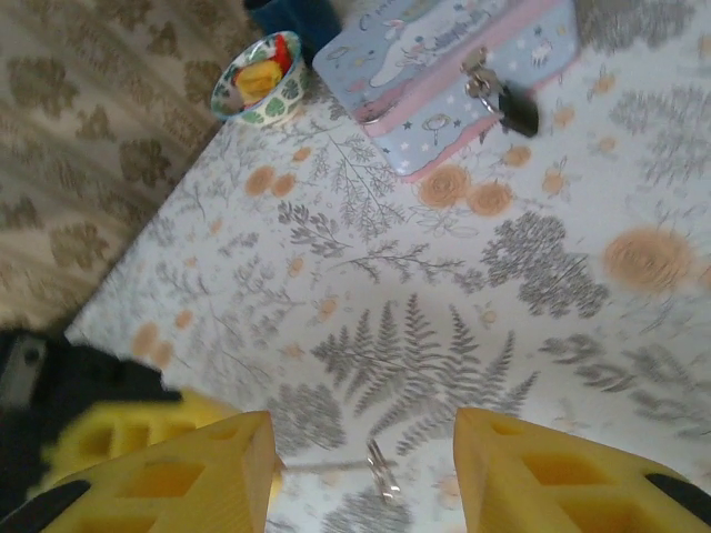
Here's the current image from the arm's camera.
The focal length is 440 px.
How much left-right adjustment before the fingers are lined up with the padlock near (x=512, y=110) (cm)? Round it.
Right: 11 cm

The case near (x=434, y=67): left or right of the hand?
Right

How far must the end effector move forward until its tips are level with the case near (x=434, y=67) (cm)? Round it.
~25 cm

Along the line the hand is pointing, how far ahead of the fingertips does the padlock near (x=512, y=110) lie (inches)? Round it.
~10 in

